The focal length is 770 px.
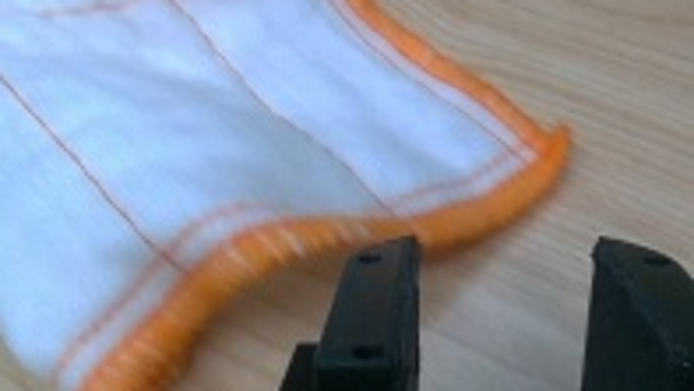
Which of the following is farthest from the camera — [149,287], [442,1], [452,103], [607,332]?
[442,1]

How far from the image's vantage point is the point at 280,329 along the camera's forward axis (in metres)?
0.143

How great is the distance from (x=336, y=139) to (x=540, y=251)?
0.049m

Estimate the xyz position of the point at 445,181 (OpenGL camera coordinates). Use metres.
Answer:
(0.020, 0.003, -0.155)

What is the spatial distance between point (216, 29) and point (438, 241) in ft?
0.255

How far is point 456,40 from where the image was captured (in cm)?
18.4

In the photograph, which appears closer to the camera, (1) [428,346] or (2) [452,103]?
(1) [428,346]

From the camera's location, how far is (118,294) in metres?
0.128

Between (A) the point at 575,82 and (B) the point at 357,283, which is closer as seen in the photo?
(B) the point at 357,283

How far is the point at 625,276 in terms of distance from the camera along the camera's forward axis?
3.46 inches

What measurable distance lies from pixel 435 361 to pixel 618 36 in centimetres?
9.3

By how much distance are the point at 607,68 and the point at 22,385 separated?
0.137 m

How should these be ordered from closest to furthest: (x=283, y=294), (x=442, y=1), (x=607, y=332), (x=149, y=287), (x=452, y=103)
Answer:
(x=607, y=332)
(x=149, y=287)
(x=283, y=294)
(x=452, y=103)
(x=442, y=1)

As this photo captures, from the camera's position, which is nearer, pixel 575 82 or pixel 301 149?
pixel 301 149

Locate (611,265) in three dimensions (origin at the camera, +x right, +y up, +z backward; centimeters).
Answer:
(3.3, -0.9, -9.1)

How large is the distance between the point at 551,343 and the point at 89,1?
0.412 ft

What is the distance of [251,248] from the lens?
0.125 metres

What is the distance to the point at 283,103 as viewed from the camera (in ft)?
0.564

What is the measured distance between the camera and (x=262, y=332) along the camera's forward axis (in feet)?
0.470

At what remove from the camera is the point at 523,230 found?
14.9cm

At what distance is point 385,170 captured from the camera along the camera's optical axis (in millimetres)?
157

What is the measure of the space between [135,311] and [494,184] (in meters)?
0.072

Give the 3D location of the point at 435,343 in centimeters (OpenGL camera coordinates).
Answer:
(1.6, -2.7, -13.7)
